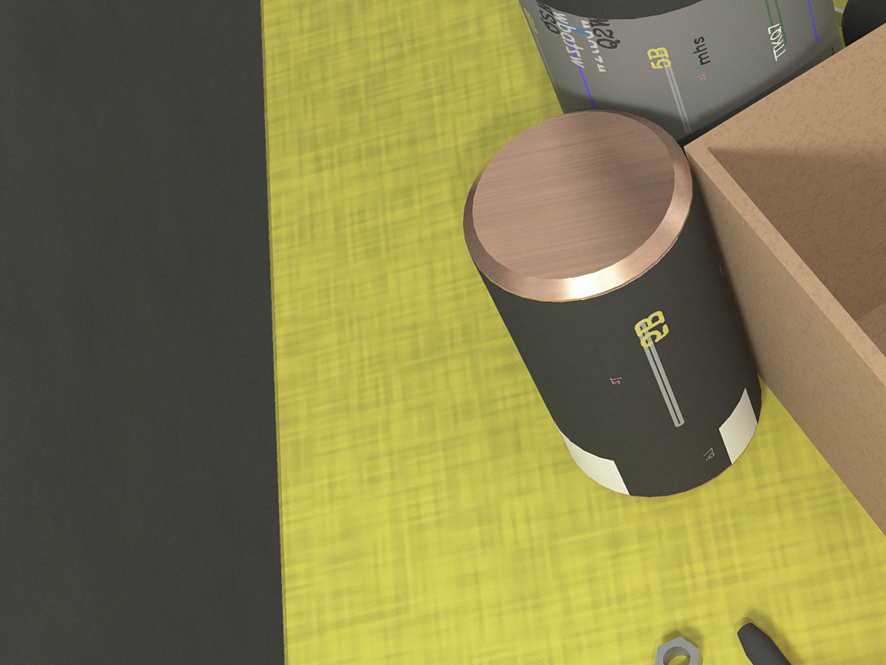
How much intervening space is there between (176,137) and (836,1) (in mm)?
556

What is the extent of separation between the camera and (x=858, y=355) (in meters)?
0.478

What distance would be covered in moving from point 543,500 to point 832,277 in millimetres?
117

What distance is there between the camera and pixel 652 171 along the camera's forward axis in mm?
526

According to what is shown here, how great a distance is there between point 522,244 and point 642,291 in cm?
3.6

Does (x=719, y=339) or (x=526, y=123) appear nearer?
(x=719, y=339)

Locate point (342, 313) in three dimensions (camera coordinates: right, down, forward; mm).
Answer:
(-37, -7, 691)

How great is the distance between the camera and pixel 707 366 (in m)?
0.562

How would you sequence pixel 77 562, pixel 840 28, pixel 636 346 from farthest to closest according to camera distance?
pixel 77 562
pixel 840 28
pixel 636 346

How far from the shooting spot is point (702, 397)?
0.569 m

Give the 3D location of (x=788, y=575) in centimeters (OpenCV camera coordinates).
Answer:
(10.5, 7.4, 58.2)

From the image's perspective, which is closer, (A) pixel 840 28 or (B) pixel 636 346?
(B) pixel 636 346

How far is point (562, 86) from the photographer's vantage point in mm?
565

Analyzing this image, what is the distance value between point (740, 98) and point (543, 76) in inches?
7.46

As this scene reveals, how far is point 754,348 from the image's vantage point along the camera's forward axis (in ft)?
1.978

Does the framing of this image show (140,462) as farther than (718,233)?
Yes

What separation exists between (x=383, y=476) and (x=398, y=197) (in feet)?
0.393

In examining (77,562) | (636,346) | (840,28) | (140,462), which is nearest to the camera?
(636,346)

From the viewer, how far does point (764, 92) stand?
21.50 inches

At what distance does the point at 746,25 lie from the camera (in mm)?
523

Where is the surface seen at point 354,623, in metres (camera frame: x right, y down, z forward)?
(-0.029, 0.094, 0.619)

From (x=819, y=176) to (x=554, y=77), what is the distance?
0.083 metres

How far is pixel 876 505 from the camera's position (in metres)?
0.565
